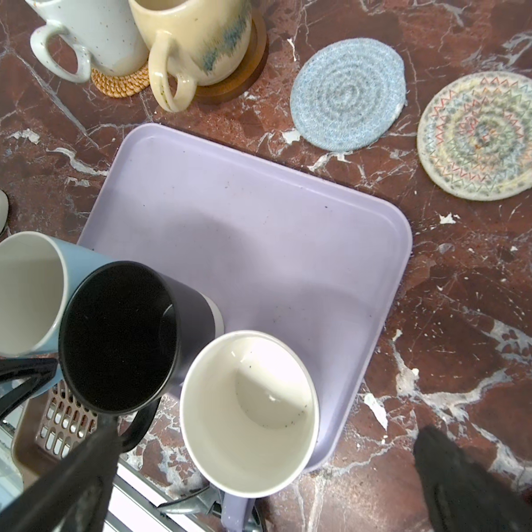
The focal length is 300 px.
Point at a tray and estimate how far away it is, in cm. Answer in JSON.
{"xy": [289, 246], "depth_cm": 27.6}
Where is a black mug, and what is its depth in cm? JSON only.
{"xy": [138, 322], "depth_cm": 26.0}
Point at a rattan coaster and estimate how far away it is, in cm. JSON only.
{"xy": [124, 85], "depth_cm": 35.0}
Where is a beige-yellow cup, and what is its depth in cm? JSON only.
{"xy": [195, 34], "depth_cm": 24.3}
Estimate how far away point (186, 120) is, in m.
0.329
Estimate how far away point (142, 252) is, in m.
0.314
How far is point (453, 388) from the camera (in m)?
0.231
